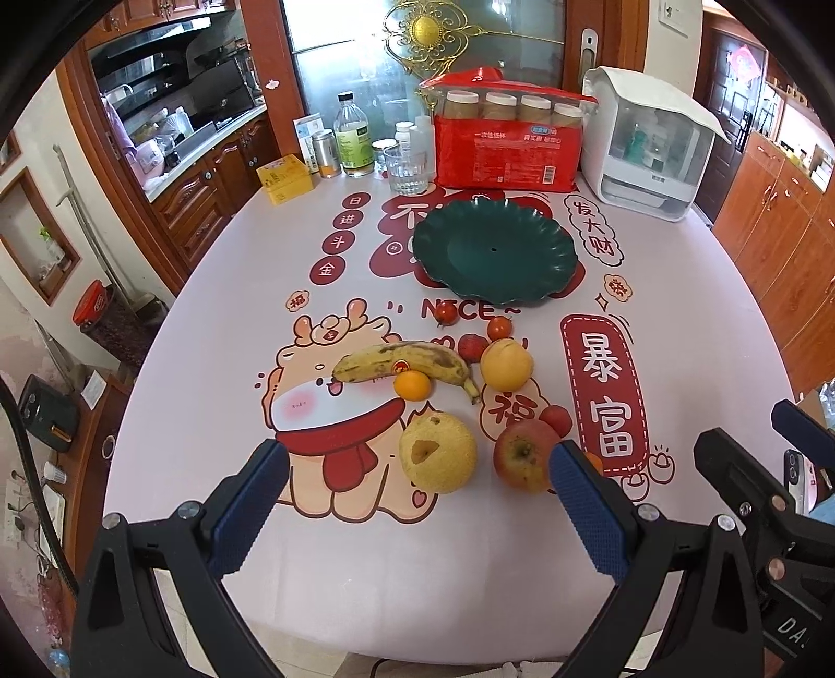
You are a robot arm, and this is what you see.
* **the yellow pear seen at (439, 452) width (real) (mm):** 66
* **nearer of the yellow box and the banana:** banana
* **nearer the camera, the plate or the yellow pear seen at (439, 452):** yellow pear
